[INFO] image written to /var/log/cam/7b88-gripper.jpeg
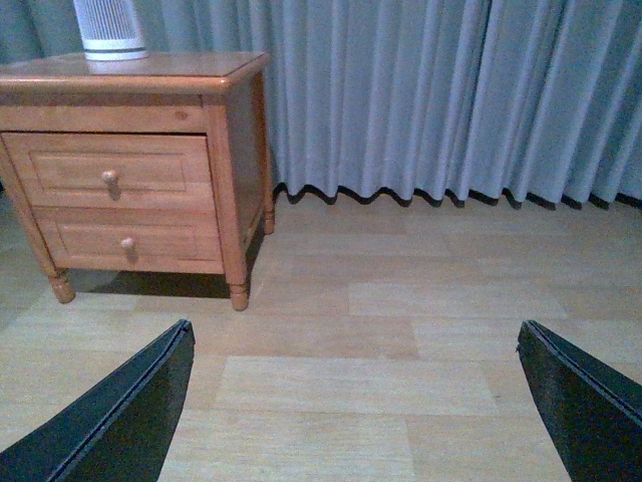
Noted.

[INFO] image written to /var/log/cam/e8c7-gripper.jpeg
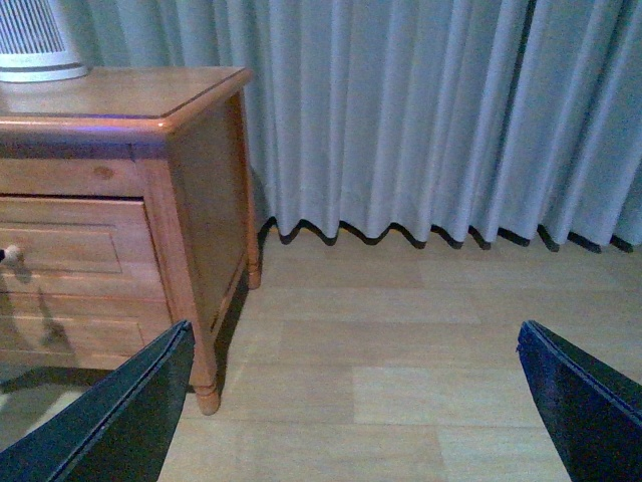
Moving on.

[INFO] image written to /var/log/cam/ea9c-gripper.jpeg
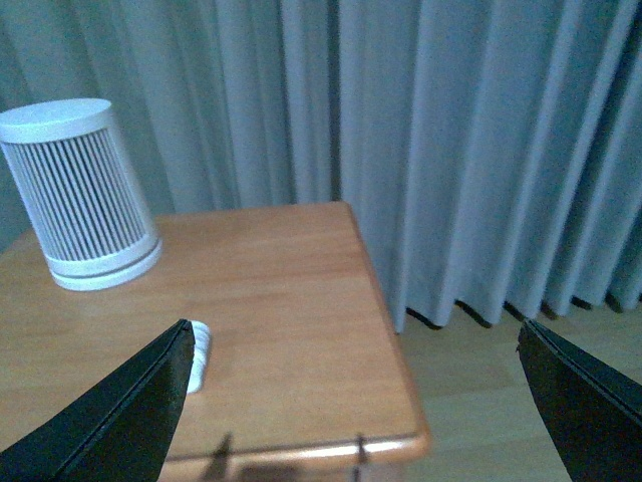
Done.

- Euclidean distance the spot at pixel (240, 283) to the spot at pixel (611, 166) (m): 0.839
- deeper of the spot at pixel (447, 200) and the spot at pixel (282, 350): spot at pixel (447, 200)
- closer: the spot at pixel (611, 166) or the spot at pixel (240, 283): spot at pixel (240, 283)
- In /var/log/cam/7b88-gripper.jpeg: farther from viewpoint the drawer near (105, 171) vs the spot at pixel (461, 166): spot at pixel (461, 166)
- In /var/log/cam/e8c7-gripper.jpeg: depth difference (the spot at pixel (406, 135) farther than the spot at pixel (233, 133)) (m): 0.270
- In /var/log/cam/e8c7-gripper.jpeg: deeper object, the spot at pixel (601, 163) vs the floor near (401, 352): spot at pixel (601, 163)
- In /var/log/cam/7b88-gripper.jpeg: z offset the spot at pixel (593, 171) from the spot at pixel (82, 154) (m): 0.363
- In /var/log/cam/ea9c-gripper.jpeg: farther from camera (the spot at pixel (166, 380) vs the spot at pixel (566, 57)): spot at pixel (566, 57)
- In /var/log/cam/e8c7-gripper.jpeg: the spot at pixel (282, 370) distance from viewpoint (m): 0.779
